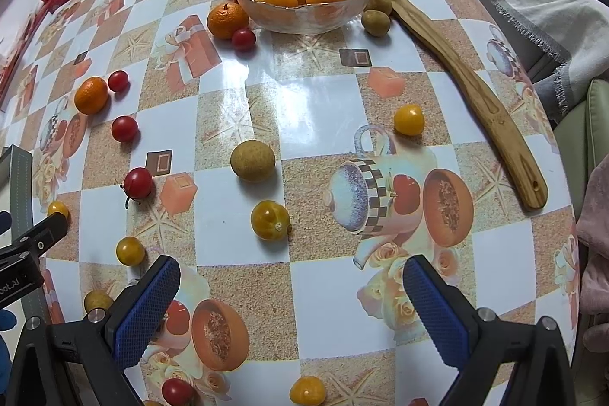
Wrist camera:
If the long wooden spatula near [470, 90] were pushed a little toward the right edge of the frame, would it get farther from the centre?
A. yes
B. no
A
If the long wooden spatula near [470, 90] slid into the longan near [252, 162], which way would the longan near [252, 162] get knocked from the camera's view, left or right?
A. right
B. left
B
